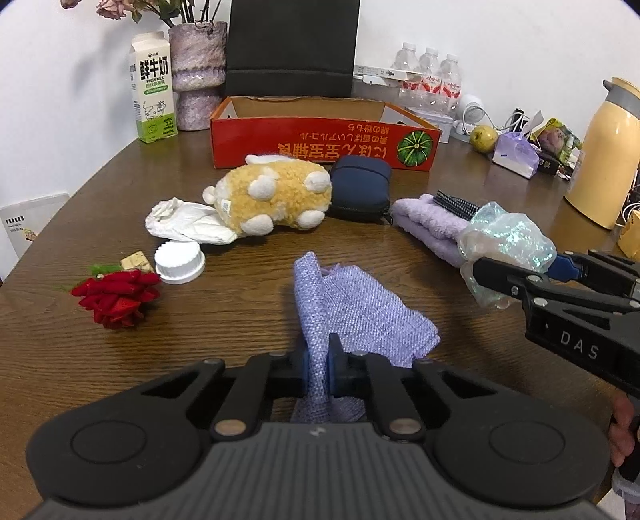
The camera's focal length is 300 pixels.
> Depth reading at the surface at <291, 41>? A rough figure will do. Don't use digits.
Eighteen inches
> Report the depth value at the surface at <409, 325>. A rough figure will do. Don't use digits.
Seven inches
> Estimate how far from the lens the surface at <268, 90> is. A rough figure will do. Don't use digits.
Twenty inches
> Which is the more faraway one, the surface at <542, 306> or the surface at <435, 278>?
The surface at <435, 278>
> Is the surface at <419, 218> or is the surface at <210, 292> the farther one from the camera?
The surface at <419, 218>
